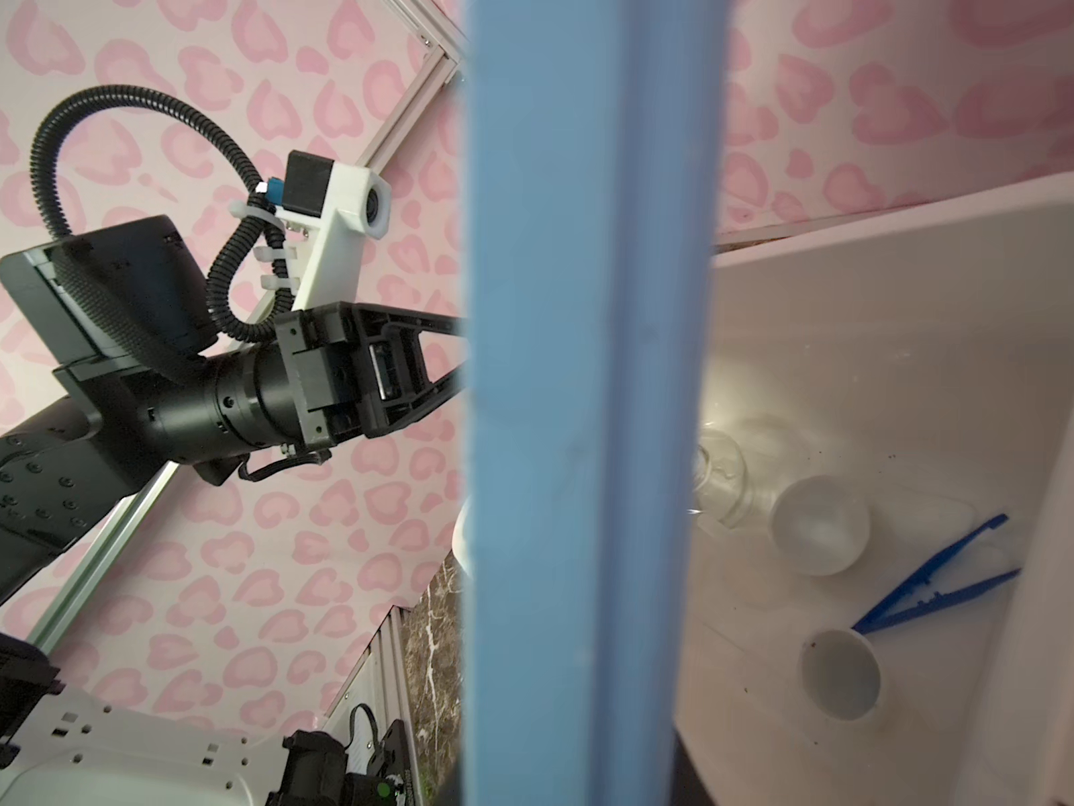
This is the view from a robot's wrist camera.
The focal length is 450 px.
Image question: is the small white cup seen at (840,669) up or down from the white bowl seen at (822,510)? Answer: down
Is the measured width of the white bowl seen at (822,510) below 1 in? Answer yes or no. Answer: no
Should the white bowl seen at (822,510) go left or right if it is to be horizontally centred in this photo? Answer: left
